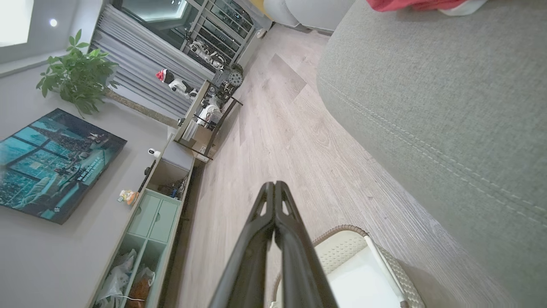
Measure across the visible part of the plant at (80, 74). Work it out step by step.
Real size: about 75.0 cm
Edge pixels: (61, 98), (101, 51)
Size in the image = sqrt((101 - 61)^2 + (98 - 51)^2) = 62 px
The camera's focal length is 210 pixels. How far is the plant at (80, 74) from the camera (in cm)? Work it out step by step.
Distance = focal length * real size / size in the image = 210 * 75.0 / 62 = 254.0 cm
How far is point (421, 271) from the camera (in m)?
0.424
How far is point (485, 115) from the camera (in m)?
0.146
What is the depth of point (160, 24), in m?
3.310
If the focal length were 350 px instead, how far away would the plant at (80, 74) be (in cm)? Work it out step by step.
Distance = focal length * real size / size in the image = 350 * 75.0 / 62 = 423.4 cm
